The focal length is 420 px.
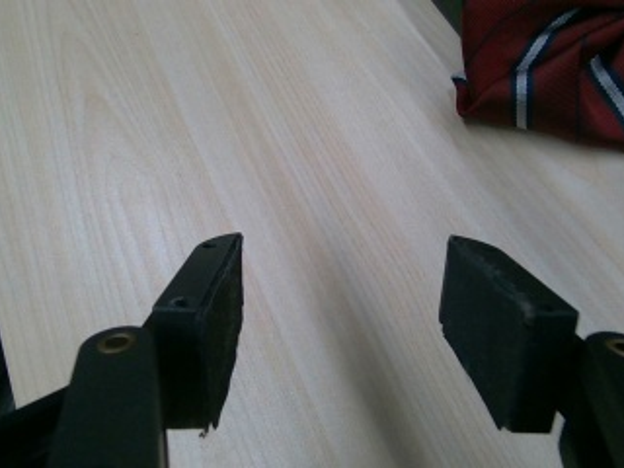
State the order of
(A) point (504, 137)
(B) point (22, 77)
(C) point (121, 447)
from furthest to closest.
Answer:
(B) point (22, 77) → (A) point (504, 137) → (C) point (121, 447)

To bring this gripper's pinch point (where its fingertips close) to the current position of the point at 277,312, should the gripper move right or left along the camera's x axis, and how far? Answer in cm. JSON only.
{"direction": "left", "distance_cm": 1.9}

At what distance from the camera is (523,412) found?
75mm

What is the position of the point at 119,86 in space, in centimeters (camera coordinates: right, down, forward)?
(-9.1, -7.0, 19.7)

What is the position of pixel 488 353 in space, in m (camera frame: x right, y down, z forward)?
(0.034, 0.023, 0.083)

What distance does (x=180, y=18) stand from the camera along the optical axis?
204 mm

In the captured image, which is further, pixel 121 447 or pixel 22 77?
pixel 22 77

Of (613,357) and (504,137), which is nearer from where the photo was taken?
(613,357)

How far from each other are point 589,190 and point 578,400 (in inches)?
4.70

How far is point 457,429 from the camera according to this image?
144 millimetres

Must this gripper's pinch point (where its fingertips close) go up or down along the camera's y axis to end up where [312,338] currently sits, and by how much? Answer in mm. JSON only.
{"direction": "down", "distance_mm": 30}

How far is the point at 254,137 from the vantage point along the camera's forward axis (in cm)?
18.1

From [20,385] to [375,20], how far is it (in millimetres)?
214

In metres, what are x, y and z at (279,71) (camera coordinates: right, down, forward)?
(-0.015, -0.073, 0.189)

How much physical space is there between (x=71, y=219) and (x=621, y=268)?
21.7cm

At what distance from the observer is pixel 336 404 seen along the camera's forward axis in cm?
15.0

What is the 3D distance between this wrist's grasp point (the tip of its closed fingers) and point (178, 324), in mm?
52

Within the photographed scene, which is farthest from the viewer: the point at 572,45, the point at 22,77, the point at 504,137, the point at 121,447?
the point at 22,77

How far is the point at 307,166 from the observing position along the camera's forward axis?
175 mm

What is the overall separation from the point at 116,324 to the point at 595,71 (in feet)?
0.67

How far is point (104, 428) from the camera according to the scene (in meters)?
0.05

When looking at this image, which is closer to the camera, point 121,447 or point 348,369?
point 121,447

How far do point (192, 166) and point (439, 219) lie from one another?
0.344ft

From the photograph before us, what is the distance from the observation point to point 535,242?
0.519 feet

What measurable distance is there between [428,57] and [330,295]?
11.1cm

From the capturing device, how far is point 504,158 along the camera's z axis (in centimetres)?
16.8

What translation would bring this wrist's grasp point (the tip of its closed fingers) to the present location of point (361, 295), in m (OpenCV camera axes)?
(0.013, 0.014, 0.047)
